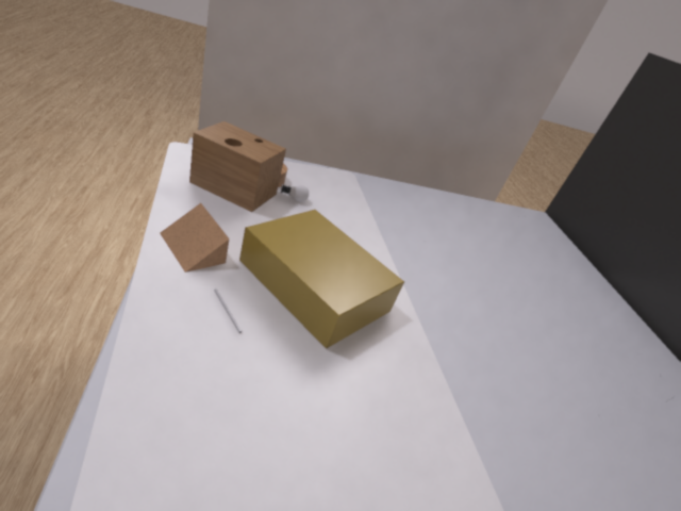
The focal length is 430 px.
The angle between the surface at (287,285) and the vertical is 0 degrees.
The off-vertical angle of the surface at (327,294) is 89 degrees.
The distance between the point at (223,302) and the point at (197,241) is 85 mm.
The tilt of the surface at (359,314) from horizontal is 90 degrees.
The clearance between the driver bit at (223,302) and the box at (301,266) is 47 mm.
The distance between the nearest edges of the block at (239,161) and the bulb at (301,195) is 5 mm.
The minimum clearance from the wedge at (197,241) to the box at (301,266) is 16 mm.
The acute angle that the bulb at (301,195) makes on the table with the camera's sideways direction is 1 degree.
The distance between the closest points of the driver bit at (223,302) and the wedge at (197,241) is 36 mm.
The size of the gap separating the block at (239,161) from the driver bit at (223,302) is 161 mm.
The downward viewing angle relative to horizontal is 35 degrees.
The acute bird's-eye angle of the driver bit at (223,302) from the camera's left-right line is 55 degrees.
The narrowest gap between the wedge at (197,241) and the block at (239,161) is 75 mm.
